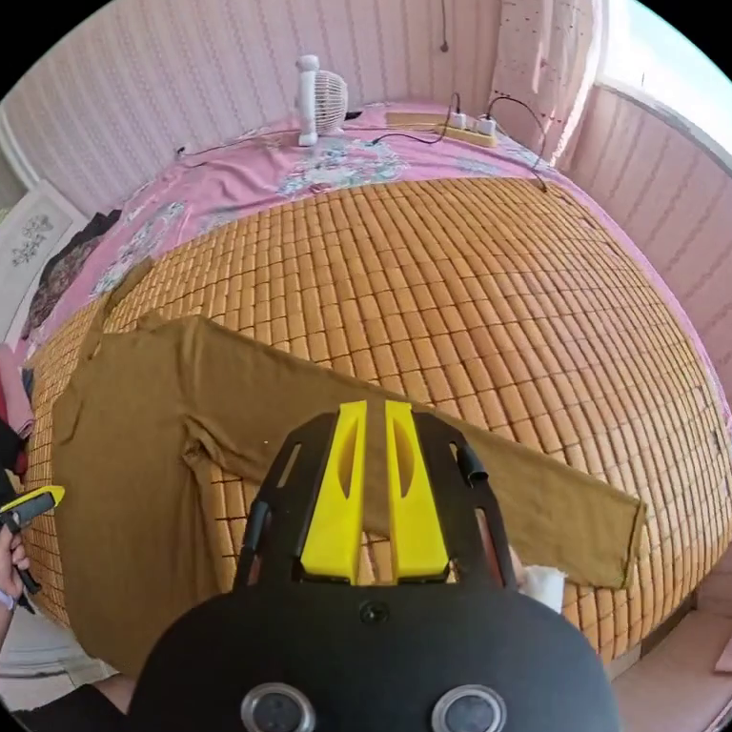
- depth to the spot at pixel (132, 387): 34.5 cm
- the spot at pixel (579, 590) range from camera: 16.5 cm
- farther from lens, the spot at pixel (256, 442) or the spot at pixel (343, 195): the spot at pixel (343, 195)
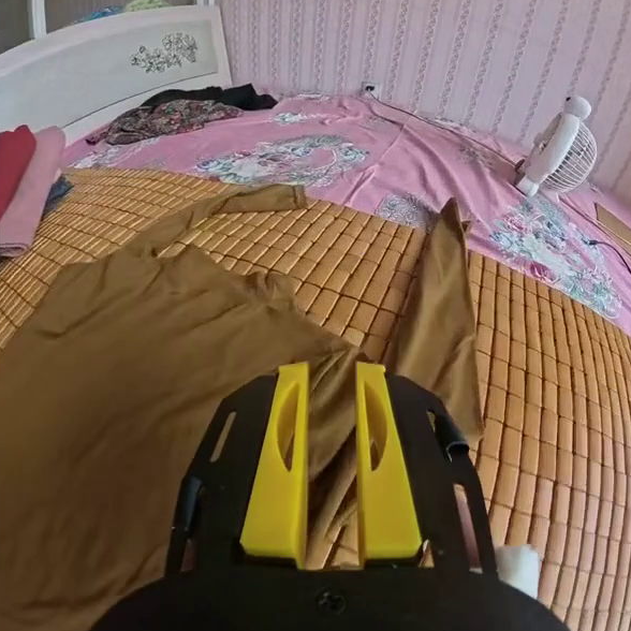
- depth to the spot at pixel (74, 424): 22.8 cm
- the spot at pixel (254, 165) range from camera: 60.5 cm
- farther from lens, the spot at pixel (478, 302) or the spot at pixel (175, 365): the spot at pixel (478, 302)
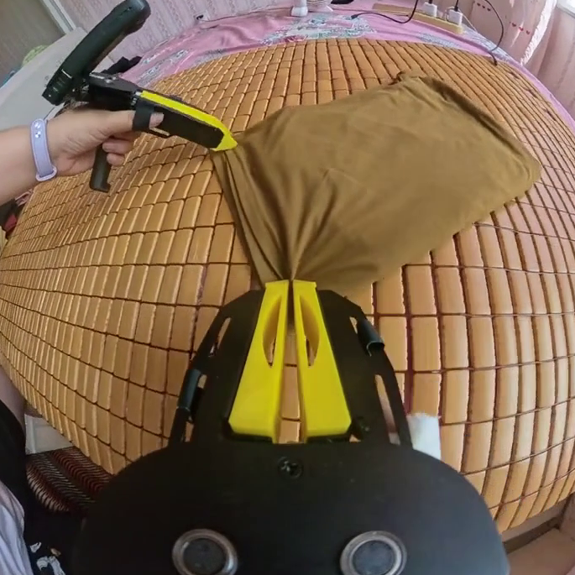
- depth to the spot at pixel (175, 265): 23.9 cm
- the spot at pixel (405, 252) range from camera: 18.9 cm
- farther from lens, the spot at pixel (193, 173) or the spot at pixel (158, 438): the spot at pixel (193, 173)
